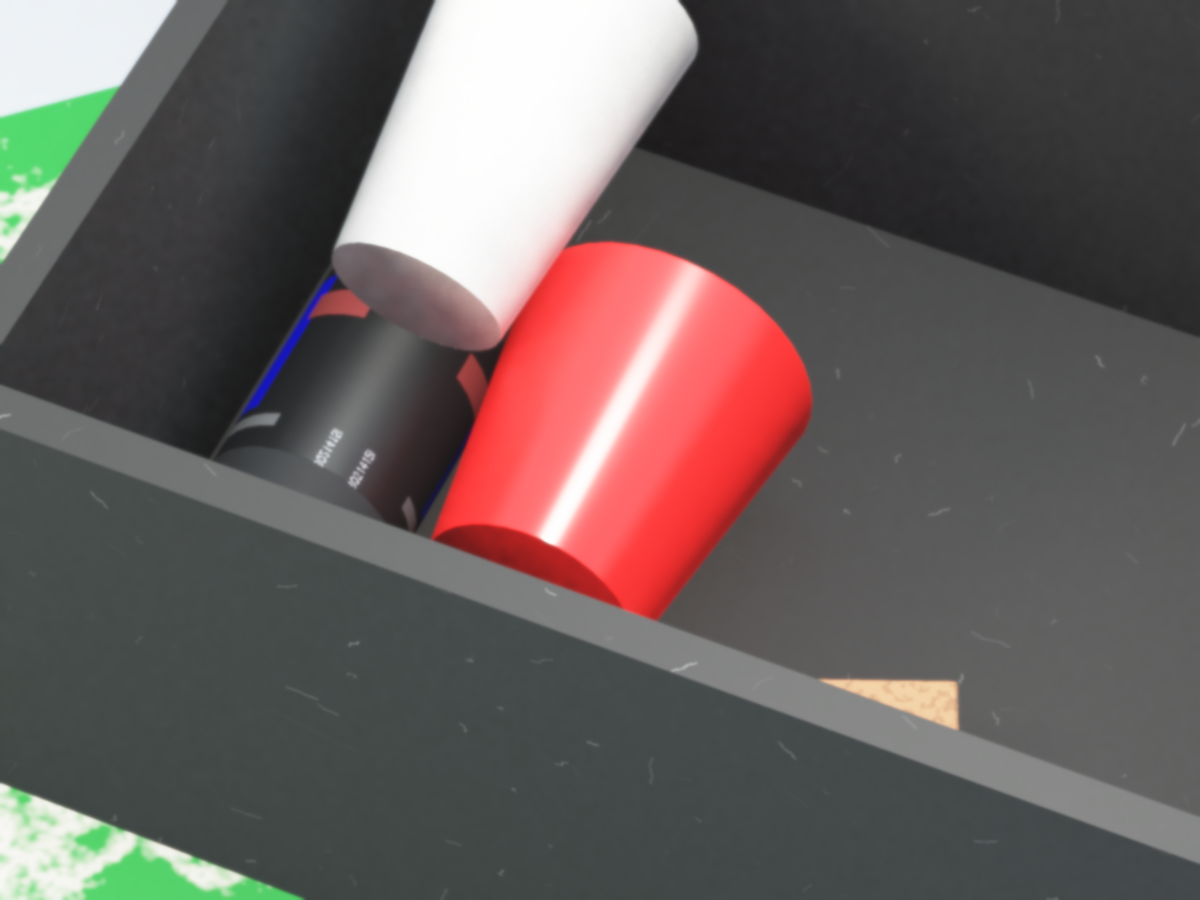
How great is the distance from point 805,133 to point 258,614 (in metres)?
0.30

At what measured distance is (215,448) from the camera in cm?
161.9

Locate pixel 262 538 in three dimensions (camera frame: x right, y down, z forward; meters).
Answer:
(-0.086, 0.022, 1.398)

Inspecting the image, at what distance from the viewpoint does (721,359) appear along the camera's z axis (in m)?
1.54

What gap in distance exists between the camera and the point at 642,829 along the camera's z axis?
4.676ft

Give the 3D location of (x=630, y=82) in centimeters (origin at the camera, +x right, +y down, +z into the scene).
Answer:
(0.9, -10.4, 155.3)

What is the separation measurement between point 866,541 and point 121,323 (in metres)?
0.23

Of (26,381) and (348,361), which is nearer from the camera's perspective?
(26,381)

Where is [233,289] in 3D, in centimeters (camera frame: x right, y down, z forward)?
(-10.5, -4.6, 158.7)

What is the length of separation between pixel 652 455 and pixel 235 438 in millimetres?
123

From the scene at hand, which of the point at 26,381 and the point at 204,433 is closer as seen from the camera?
the point at 26,381

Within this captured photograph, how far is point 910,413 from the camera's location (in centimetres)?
162.8

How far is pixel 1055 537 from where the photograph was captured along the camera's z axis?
62.99 inches

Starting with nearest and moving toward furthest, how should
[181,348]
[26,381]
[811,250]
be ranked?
[26,381], [181,348], [811,250]

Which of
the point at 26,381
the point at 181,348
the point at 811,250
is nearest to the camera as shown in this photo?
the point at 26,381

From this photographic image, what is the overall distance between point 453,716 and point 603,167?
0.20 meters

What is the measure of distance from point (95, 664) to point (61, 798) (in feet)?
0.25

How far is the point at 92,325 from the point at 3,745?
0.13 meters

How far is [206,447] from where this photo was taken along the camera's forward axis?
1.61m

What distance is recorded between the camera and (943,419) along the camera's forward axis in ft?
5.34

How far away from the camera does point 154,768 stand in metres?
1.51

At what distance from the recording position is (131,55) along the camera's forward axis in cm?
295.0
